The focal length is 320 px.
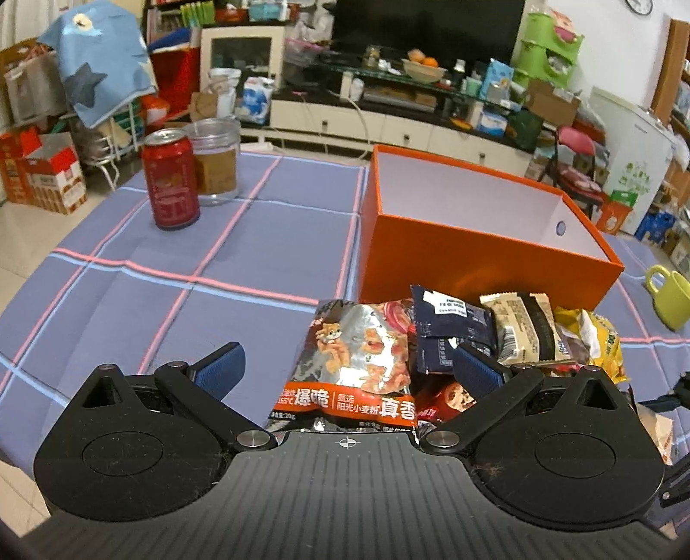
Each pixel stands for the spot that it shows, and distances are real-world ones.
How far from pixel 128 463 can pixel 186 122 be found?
1.574m

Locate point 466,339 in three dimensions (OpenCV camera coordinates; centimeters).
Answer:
(7.8, 4.8, 20.7)

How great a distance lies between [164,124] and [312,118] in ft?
2.433

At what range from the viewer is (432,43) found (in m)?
1.386

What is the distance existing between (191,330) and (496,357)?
0.252 metres

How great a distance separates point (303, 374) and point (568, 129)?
67.49 inches

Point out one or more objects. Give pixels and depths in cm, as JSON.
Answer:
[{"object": "tabletop", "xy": [130, 267], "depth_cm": 29.6}, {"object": "empty orange box", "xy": [475, 246], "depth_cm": 25.2}, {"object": "dark blue packet", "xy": [449, 332], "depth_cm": 20.6}, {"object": "silver-and-orange packet", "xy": [358, 366], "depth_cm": 16.8}, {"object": "beige packet", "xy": [522, 332], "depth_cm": 21.9}]

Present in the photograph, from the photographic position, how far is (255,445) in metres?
0.058

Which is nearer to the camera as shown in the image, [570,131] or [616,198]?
[570,131]

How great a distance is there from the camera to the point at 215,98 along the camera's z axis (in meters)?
1.392

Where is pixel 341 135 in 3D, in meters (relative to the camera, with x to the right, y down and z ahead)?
(-0.054, -0.660, 1.499)

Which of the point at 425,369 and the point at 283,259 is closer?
the point at 425,369

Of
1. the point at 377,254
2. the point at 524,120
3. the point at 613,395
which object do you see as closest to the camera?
the point at 613,395

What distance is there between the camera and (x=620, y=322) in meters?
0.346

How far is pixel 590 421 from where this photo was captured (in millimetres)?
54

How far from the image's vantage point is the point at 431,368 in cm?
18.8

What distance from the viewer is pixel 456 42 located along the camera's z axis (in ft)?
4.466

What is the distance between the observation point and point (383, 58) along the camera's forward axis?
141.7 centimetres
